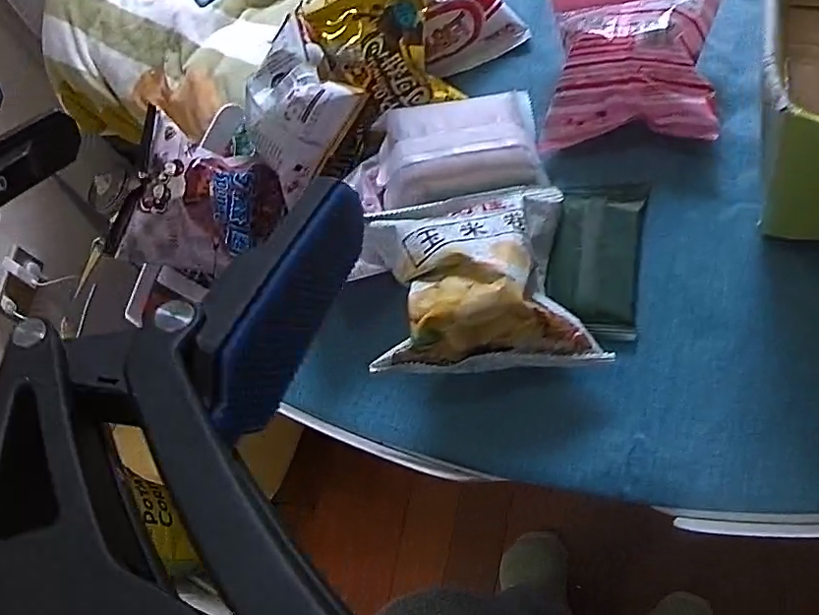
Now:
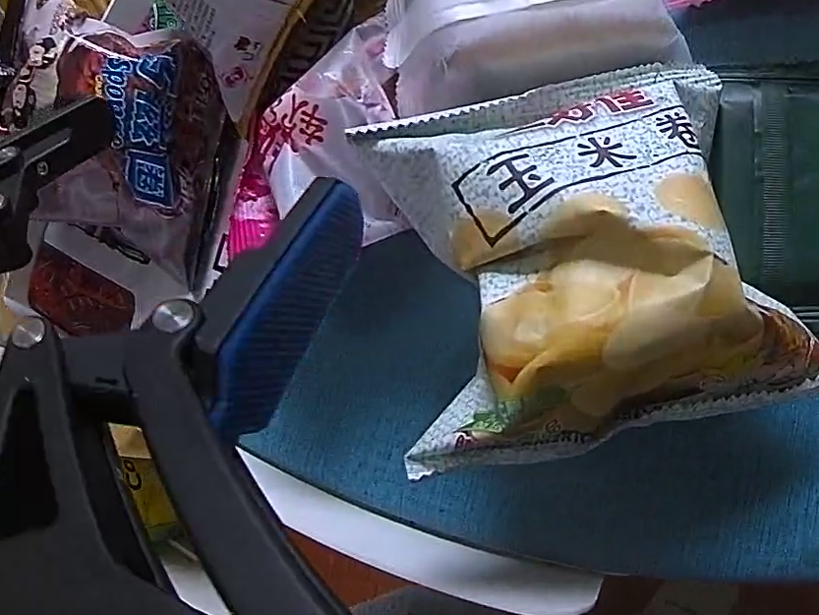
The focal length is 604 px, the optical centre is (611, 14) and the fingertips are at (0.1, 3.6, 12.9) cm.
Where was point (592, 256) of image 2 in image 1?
[458, 274]
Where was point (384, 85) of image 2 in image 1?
[377, 195]
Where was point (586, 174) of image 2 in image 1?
[460, 238]
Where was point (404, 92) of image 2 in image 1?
[387, 199]
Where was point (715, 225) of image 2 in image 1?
[516, 264]
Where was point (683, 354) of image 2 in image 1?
[497, 322]
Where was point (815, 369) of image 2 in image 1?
[581, 348]
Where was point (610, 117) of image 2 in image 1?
[481, 213]
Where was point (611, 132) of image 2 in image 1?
[479, 220]
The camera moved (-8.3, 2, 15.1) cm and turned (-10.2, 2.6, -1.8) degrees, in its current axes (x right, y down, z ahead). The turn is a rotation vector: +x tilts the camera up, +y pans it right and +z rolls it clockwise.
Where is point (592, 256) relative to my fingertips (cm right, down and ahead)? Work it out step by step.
In image 1: (458, 274)
Lens distortion: too large to triangulate
Estimated depth ~ 12.2 cm
Right of the camera ~ -0.4 cm
Down from the camera ~ 5.2 cm
Offset = (right, down, depth) - fingertips = (-0.4, 5.2, 12.2) - (0.1, 3.6, 12.9) = (-0.5, 1.6, -0.7) cm
Between the fingers? maybe
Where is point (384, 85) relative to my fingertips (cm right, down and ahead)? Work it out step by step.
In image 1: (377, 195)
Lens distortion: too large to triangulate
Estimated depth ~ 16.8 cm
Right of the camera ~ -6.7 cm
Down from the camera ~ 2.1 cm
Offset = (right, down, depth) - fingertips = (-6.7, 2.1, 16.8) - (0.1, 3.6, 12.9) = (-6.8, -1.5, 3.9) cm
Between the fingers? no
